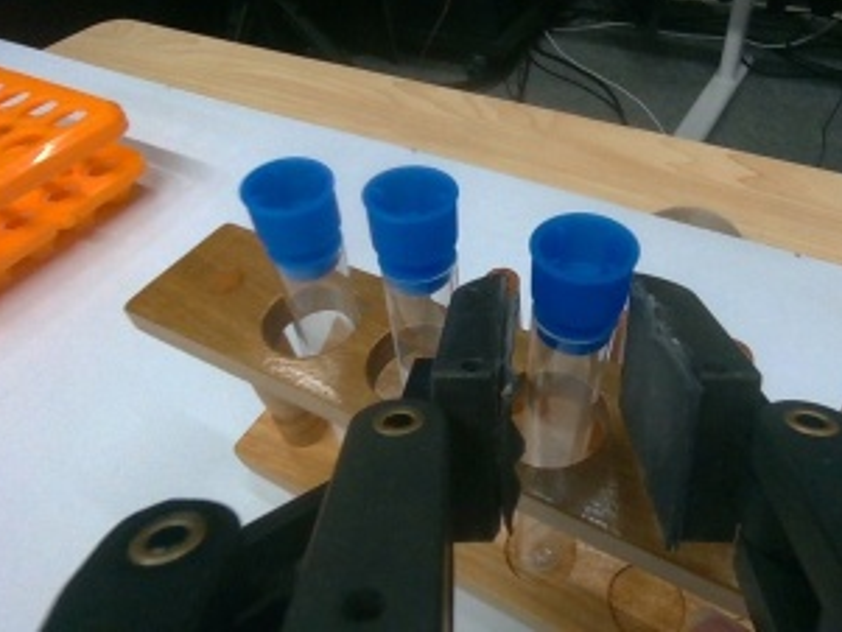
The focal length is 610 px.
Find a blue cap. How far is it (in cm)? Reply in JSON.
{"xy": [586, 250], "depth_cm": 7.9}
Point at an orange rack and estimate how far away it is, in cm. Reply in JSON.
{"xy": [26, 163], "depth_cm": 26.2}
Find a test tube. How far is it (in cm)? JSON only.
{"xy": [289, 188], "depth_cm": 11.0}
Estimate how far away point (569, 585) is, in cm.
16.2
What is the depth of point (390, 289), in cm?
11.3
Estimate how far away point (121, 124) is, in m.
0.292
